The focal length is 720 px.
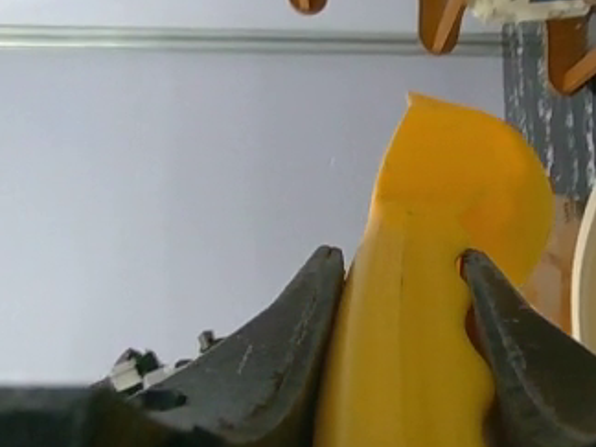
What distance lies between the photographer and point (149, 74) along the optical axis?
1191 millimetres

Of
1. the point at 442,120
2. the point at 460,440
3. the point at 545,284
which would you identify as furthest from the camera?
the point at 545,284

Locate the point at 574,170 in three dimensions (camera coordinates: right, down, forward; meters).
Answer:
(0.301, -0.057, 0.750)

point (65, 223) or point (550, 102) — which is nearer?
point (550, 102)

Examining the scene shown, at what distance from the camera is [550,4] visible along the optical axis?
59.3 centimetres

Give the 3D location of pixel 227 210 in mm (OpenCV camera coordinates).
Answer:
(-107, -22, 1166)

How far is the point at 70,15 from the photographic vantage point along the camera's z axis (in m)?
1.145

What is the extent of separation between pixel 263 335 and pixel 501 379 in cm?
3.2

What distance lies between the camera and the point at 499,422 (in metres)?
0.079

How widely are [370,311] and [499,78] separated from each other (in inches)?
43.52

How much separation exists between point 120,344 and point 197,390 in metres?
1.125

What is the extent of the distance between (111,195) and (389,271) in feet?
3.614

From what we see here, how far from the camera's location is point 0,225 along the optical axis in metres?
1.194

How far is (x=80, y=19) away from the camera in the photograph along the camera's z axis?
1160mm

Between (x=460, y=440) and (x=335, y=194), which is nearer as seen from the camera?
(x=460, y=440)

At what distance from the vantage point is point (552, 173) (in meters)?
0.833

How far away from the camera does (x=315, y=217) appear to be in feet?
3.778

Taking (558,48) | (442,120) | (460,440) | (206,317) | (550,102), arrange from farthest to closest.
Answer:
(206,317) → (550,102) → (558,48) → (442,120) → (460,440)

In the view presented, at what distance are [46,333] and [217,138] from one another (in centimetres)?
39.1

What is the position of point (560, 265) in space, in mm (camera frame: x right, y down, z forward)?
(195, 32, 518)

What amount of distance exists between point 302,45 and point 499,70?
0.326 m

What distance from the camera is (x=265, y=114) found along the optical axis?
1.173 meters

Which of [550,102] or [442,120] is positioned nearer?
[442,120]
